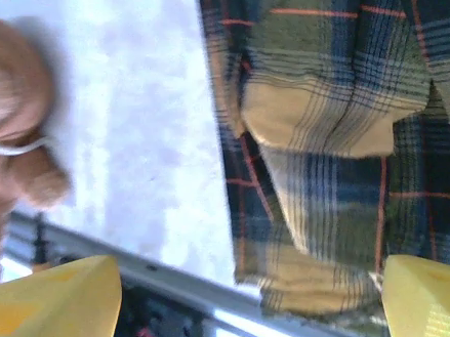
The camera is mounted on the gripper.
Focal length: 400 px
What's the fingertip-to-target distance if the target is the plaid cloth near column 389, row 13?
About 0.142 m.
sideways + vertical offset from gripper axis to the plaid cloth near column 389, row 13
0.065 m right; 0.037 m up.
